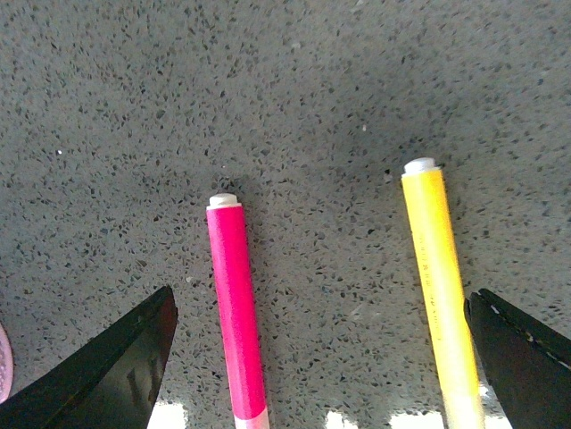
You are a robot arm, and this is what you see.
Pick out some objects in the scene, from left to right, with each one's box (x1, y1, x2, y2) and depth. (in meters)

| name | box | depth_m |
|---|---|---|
| pink marker | [207, 194, 269, 429] | 0.149 |
| yellow marker | [402, 158, 484, 429] | 0.136 |

